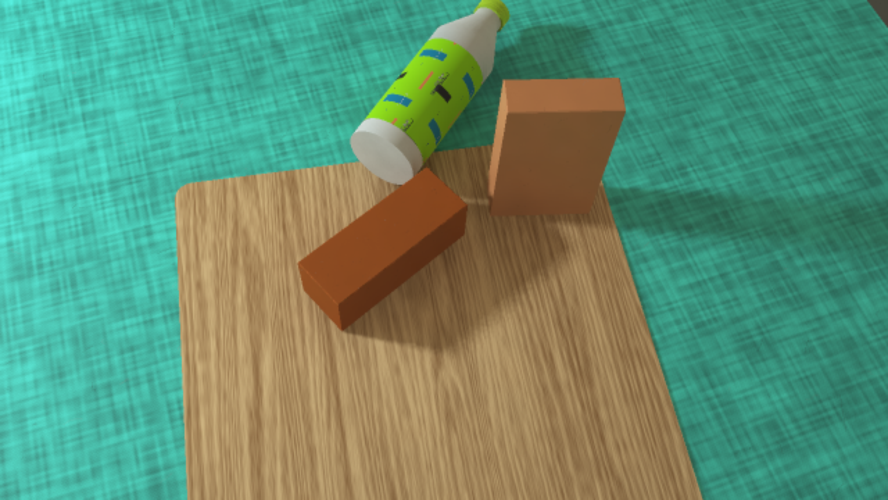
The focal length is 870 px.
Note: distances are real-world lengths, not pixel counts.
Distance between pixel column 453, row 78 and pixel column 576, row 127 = 5.6 in
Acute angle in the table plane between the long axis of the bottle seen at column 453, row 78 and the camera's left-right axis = 60 degrees
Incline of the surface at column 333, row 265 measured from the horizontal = 0 degrees
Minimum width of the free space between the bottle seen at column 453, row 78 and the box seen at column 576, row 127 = 1.9 in
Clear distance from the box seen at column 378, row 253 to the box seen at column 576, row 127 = 1.1 in
